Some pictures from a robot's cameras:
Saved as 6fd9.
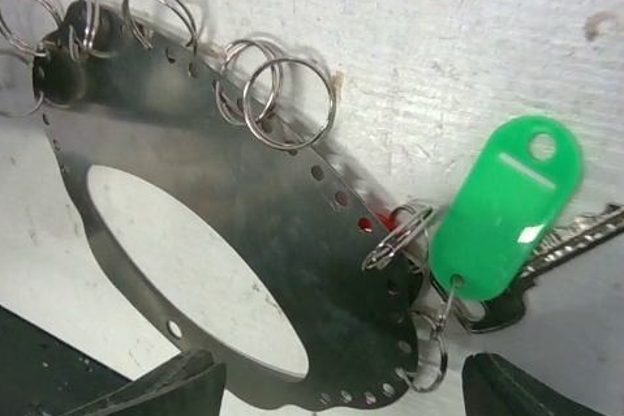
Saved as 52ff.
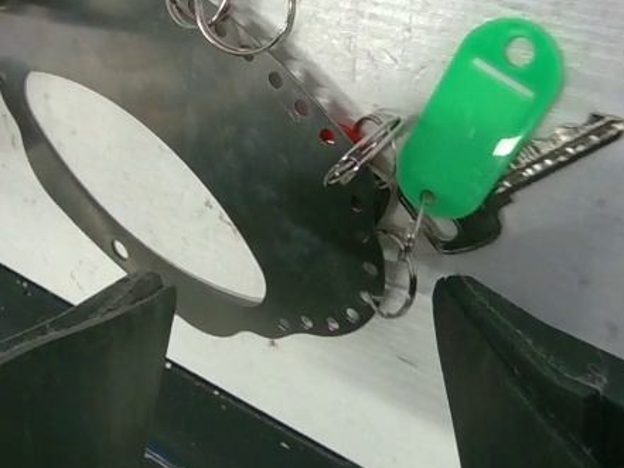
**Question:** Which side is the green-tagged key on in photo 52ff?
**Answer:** Right

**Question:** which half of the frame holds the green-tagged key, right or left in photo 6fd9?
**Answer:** Right

